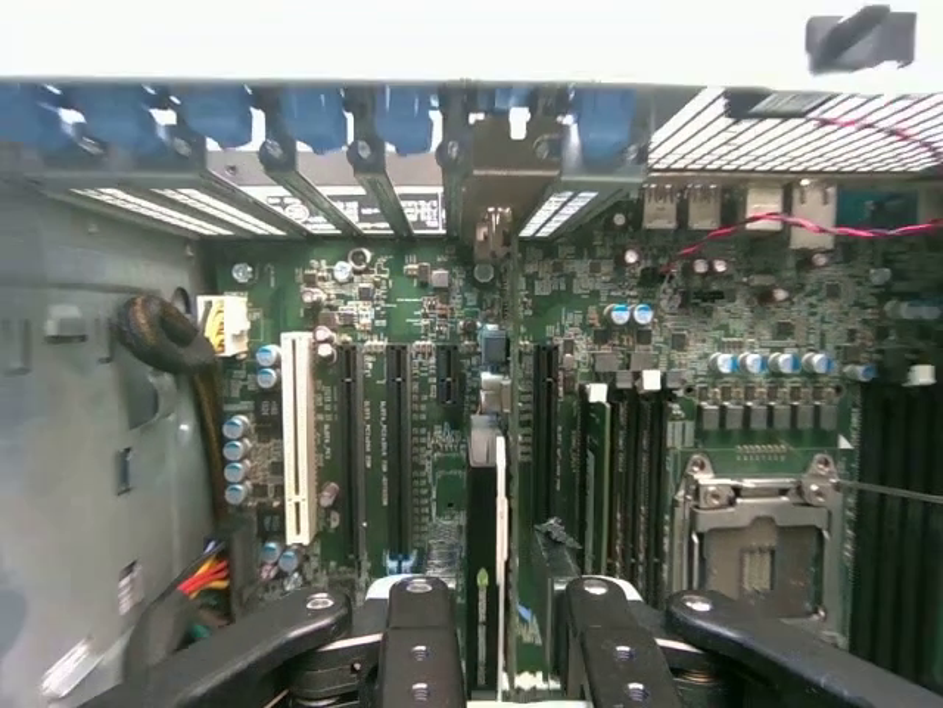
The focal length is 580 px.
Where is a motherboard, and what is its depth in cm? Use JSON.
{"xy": [666, 376], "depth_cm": 23.0}
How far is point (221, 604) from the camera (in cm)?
22.4
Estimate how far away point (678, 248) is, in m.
0.24
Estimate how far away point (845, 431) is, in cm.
25.1
